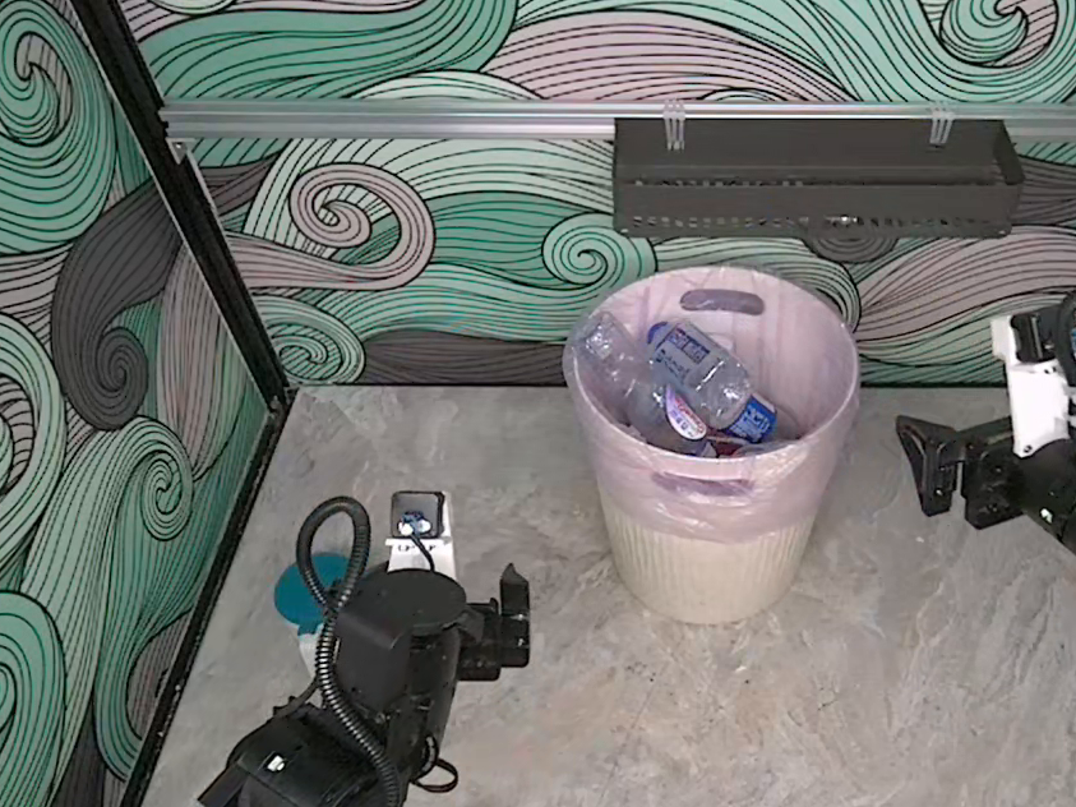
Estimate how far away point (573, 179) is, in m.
1.041
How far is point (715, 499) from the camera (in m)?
0.781
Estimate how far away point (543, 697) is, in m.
0.956
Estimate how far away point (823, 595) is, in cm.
103.3
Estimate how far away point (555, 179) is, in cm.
104.1
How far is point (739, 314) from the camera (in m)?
0.960
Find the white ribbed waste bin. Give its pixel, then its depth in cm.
(673, 571), 92.6 cm
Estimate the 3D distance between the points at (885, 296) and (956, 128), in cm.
26.2
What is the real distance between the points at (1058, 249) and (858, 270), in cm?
23.8
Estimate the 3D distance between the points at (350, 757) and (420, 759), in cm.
5.2
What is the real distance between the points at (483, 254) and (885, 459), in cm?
55.5
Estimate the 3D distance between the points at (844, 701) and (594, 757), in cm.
26.0
